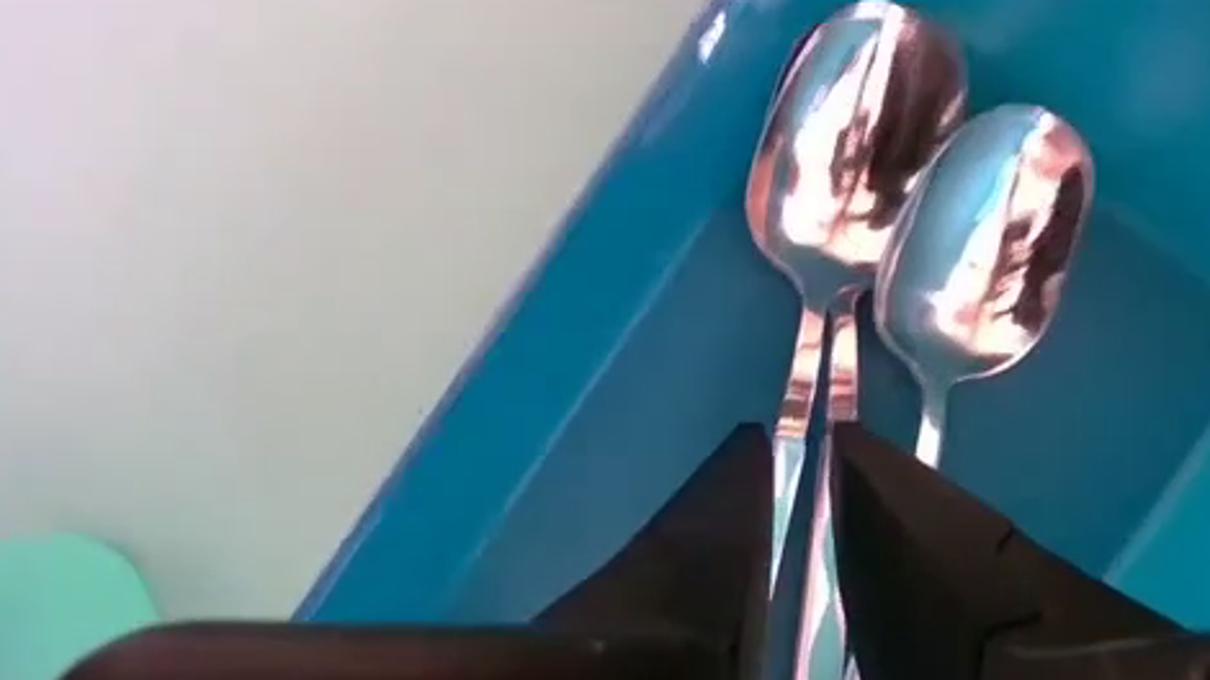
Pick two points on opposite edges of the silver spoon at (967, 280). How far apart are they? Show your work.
Physical span ≈ 3.3 cm
Edges: (889, 254), (1055, 310)
Apparent span = √((1055 - 889)² + (310 - 254)²) = 175 px
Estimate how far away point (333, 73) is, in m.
0.17
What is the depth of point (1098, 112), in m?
0.15
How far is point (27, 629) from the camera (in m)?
0.14
